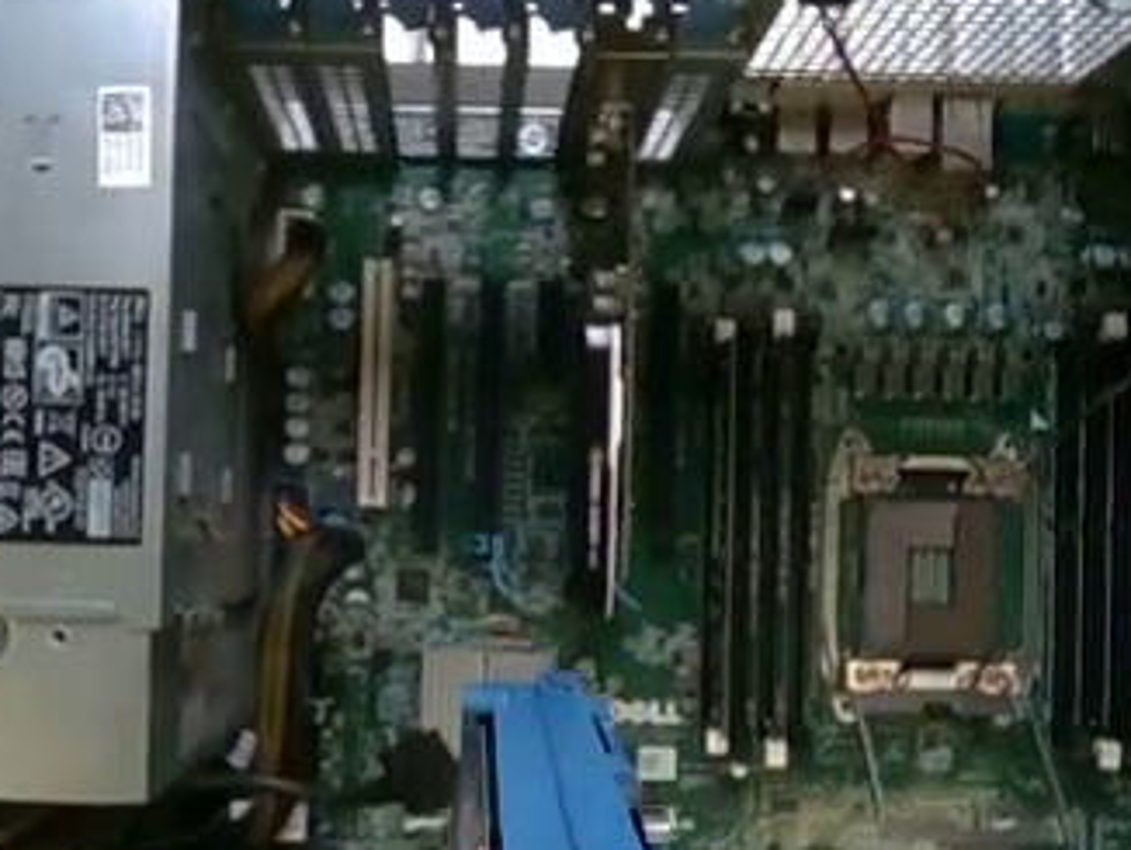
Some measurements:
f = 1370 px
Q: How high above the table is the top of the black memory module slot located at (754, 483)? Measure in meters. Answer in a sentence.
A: It reaches 0.03 metres.
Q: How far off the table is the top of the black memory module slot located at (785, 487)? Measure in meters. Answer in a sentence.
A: Its top is 0.03 metres up.
